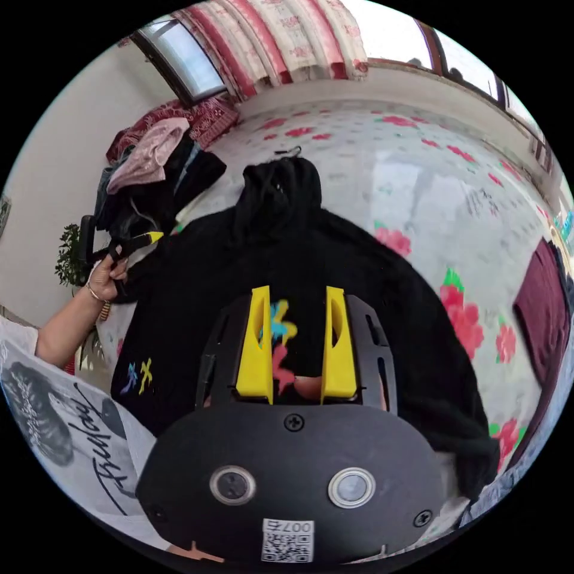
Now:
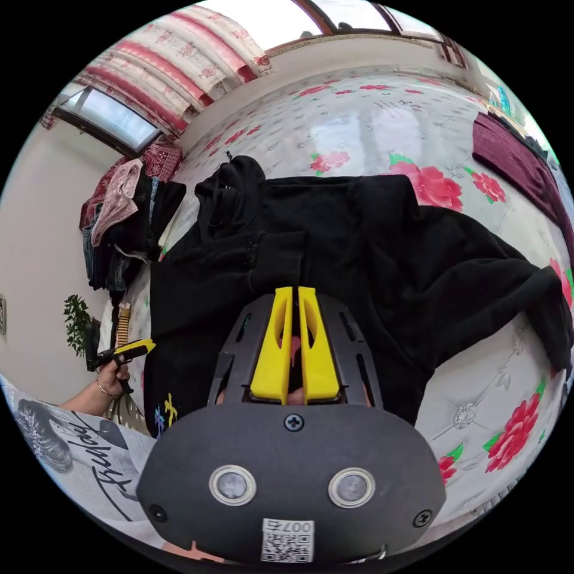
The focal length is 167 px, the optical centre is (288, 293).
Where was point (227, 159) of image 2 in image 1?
[281, 157]
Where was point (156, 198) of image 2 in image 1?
[190, 168]
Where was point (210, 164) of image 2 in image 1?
[262, 149]
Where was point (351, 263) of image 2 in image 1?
hidden
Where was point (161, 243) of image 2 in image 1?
[178, 218]
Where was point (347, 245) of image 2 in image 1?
hidden
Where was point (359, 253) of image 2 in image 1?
hidden
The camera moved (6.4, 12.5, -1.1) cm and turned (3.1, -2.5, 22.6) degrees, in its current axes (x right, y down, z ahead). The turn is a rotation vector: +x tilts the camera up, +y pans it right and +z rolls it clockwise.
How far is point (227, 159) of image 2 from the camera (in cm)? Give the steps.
Same point in image 1: (281, 157)
Lens distortion: too large to triangulate
Estimated depth ≈ 53.6 cm
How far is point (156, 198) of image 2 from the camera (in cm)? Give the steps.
Same point in image 1: (190, 168)
Lens distortion: too large to triangulate
Estimated depth ≈ 48.6 cm
